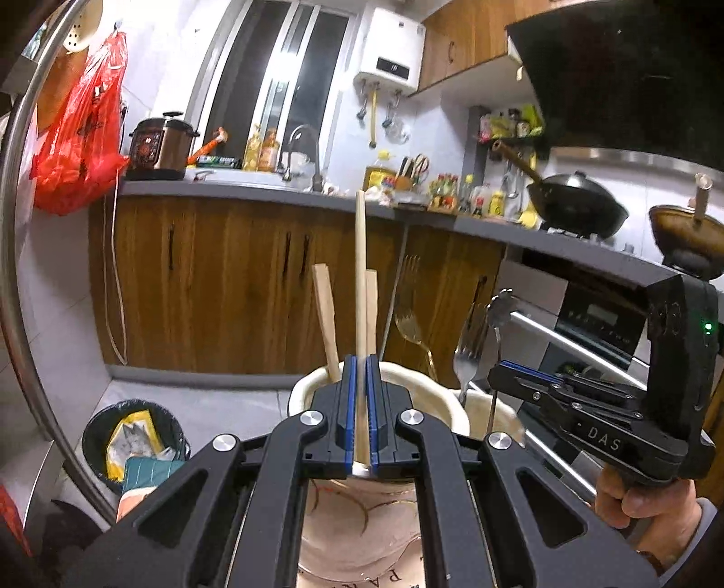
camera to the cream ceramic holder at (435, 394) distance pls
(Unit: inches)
5.3 in
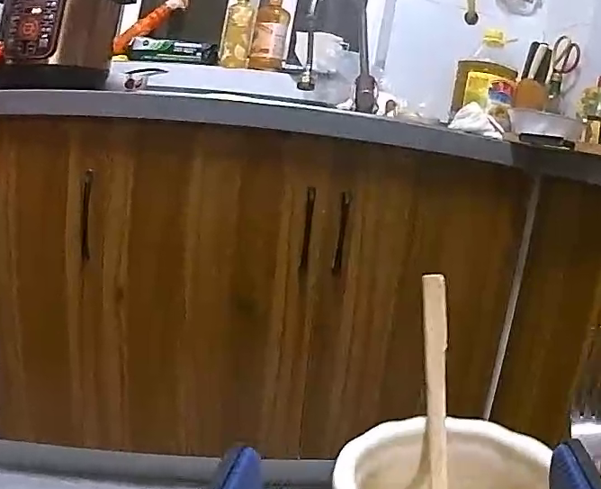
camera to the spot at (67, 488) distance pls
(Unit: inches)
40.7 in
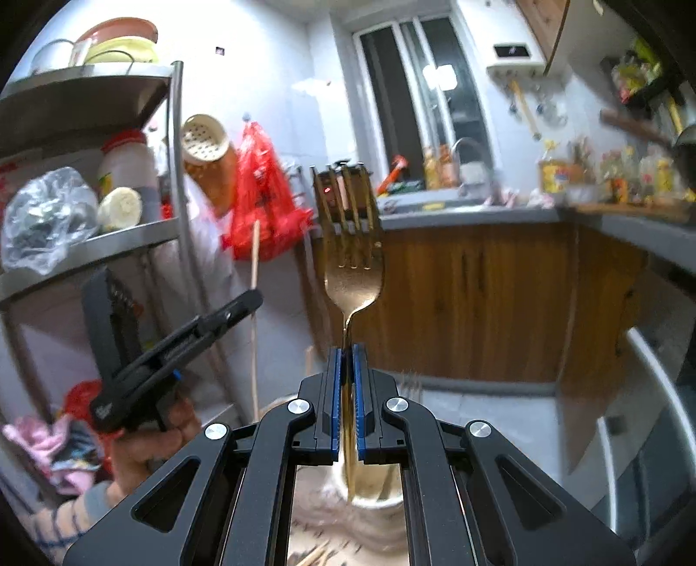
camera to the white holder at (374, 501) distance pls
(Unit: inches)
6.3 in
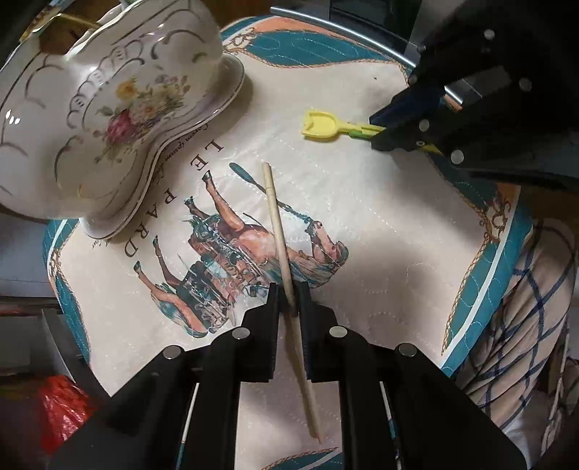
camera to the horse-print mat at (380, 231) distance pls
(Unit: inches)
5.0 in
